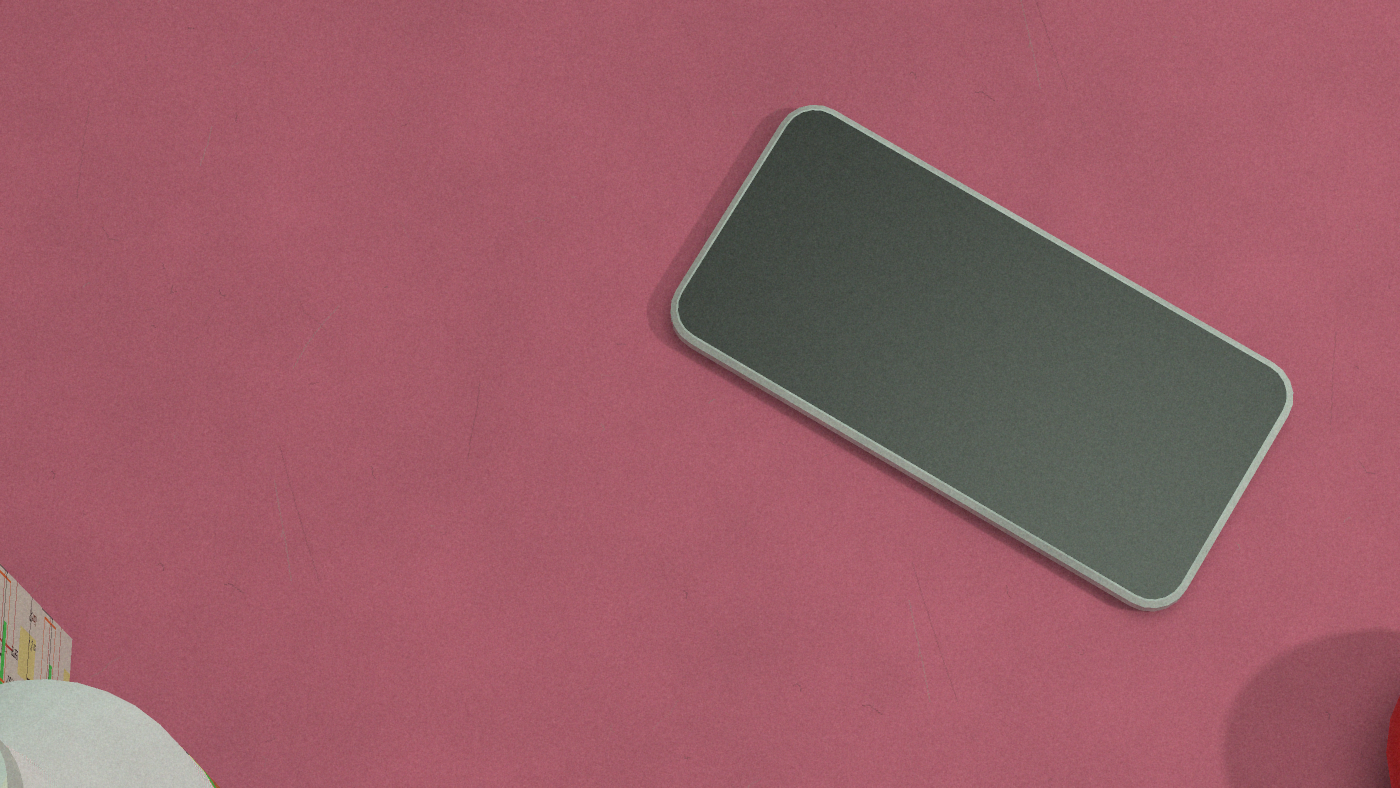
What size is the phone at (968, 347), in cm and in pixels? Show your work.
Real span ≈ 15.3 cm
Endpoints: (729, 207), (1235, 504)
Apparent span = √((1235 − 729)² + (504 − 207)²) = 587 px
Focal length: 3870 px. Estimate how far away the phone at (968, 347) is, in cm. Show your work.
Distance from the camera = focal length × real span ÷ apparent span = 3870 × 15.3 ÷ 587 = 100.9 cm
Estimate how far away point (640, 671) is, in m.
0.999
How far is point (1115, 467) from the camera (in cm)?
100.3
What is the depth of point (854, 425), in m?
1.006
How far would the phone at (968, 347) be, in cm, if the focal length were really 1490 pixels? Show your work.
Distance from the camera = focal length × real span ÷ apparent span = 1490 × 15.3 ÷ 587 = 38.8 cm
